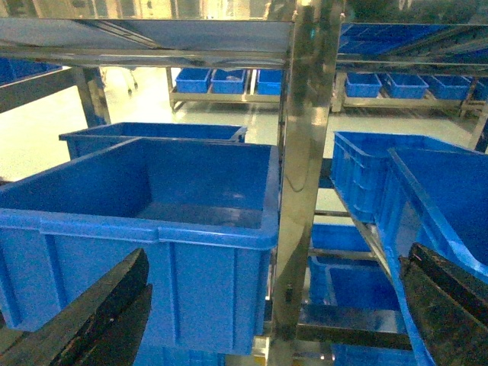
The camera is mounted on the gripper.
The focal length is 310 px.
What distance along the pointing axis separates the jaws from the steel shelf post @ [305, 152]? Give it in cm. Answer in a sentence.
The along-axis distance from the fingertips to the steel shelf post @ [305, 152] works out to 20.7 cm.

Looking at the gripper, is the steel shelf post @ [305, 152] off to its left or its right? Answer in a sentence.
With respect to the fingers, the steel shelf post @ [305, 152] is located on the right.

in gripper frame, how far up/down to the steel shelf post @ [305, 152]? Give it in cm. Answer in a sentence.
The up/down offset of the steel shelf post @ [305, 152] from the tool axis, in the gripper's frame, is 5.4 cm down.

